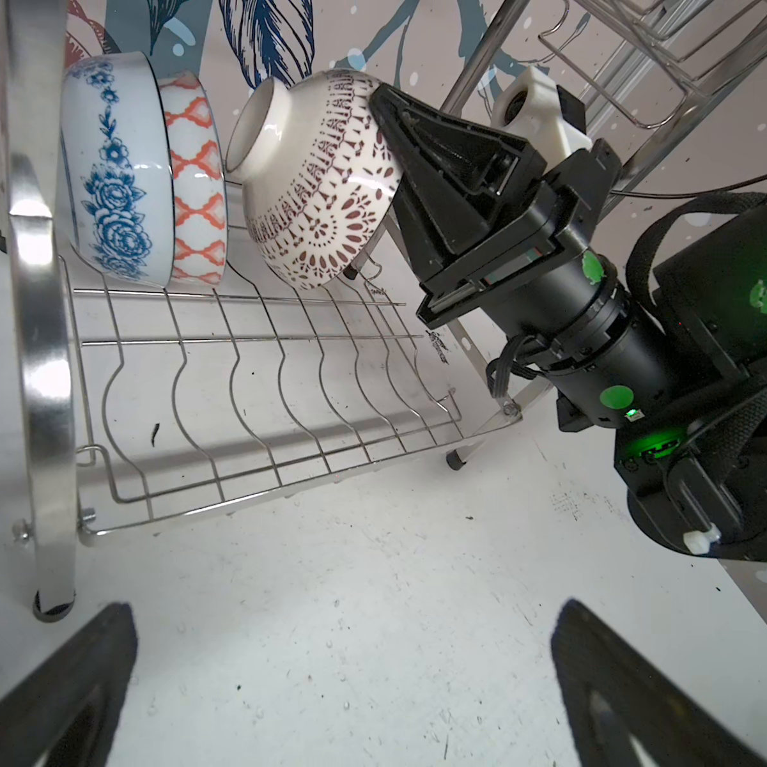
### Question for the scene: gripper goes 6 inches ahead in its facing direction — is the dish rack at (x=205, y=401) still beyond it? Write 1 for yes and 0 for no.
1

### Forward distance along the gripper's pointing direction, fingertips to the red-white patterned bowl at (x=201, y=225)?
7 inches.

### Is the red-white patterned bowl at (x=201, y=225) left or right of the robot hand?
Left.

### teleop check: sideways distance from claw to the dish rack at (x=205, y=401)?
4 inches left.

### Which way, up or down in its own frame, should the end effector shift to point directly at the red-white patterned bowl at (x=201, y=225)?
Up.

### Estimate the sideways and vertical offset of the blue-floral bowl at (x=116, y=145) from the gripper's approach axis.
4 inches left, 3 inches up.

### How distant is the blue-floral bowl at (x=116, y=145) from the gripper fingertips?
8 inches.

